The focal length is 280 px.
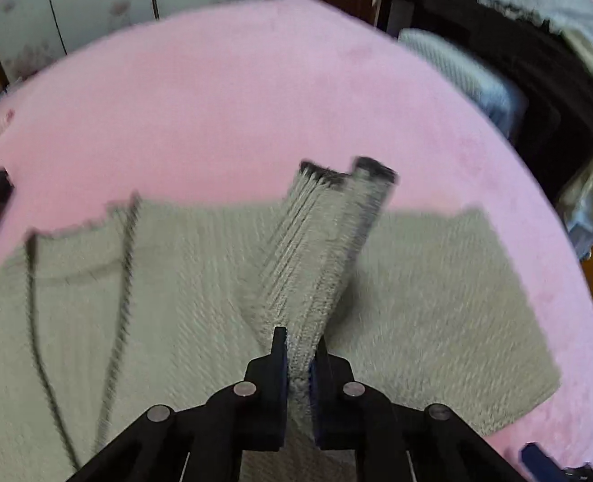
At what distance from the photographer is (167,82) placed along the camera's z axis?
360mm

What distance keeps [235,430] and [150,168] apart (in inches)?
10.12

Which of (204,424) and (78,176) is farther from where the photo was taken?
(78,176)

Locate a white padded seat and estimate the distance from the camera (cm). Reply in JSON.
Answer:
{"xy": [466, 77], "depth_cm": 73.1}

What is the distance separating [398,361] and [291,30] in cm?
66.6

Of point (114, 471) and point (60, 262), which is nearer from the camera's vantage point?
point (114, 471)

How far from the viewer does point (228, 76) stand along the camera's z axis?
0.353 m

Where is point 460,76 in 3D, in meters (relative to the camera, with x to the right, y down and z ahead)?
(0.594, -0.617, 0.756)

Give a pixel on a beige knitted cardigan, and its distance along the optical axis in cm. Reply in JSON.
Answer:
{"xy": [158, 302], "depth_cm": 16.9}

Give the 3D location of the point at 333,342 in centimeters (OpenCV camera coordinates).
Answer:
(2.0, 5.6, 14.6)

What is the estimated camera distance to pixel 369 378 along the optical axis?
13.4cm

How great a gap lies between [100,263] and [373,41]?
24.01 inches

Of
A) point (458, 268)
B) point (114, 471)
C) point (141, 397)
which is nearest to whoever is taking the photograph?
point (114, 471)

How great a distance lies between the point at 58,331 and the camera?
0.498ft

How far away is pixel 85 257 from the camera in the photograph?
188 mm

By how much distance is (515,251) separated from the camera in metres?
0.203

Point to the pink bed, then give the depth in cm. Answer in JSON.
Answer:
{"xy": [226, 107], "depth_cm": 30.0}

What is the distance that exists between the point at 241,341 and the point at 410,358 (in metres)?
0.100

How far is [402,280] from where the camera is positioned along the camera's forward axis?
165 millimetres

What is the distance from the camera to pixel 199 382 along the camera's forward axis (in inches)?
5.59
